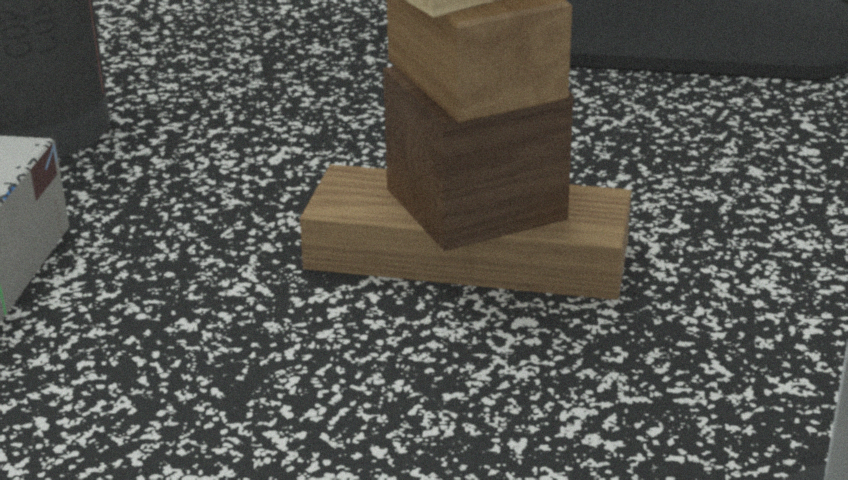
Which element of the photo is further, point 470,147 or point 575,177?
point 575,177

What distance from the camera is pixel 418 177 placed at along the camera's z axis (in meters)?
0.482

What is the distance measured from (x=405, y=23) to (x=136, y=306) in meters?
0.136

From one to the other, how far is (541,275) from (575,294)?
14 mm

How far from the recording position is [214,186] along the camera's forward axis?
1.850 feet

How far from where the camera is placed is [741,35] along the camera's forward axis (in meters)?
0.662

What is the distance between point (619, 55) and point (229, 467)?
1.034 feet

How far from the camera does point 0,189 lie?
1.588 ft

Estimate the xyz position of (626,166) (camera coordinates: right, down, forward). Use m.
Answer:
(0.083, -0.030, 0.573)

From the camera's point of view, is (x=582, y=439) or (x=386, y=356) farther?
(x=386, y=356)

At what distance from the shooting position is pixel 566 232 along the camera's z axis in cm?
48.6

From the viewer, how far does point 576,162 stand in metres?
0.577

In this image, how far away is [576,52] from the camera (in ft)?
2.138

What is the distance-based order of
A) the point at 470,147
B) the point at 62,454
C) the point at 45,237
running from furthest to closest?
the point at 45,237
the point at 470,147
the point at 62,454

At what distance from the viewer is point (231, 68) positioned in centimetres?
66.3

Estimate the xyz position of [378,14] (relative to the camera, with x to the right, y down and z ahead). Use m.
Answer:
(-0.023, -0.115, 0.718)

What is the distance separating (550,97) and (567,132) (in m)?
0.019

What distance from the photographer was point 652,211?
21.31 inches

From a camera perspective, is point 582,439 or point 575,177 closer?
point 582,439

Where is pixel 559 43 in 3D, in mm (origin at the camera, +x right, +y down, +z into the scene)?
(44, -63, 452)

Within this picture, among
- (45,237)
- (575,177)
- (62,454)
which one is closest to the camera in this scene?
(62,454)

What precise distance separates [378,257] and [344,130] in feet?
0.393
